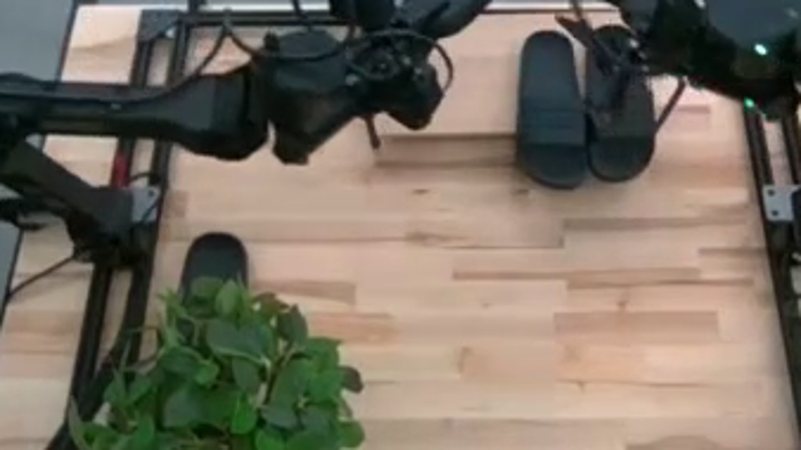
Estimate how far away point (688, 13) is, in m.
0.617
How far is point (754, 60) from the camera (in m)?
0.559
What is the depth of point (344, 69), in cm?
68.5
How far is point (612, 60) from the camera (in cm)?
66.5
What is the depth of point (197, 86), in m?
0.671
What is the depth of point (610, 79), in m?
0.643
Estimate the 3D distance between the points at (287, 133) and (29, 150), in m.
0.298
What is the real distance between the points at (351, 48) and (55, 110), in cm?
26.0
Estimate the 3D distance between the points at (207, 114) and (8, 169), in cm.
23.1
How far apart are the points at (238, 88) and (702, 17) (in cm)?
40.5
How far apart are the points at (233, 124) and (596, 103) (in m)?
0.313
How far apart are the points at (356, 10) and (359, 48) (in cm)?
3.8
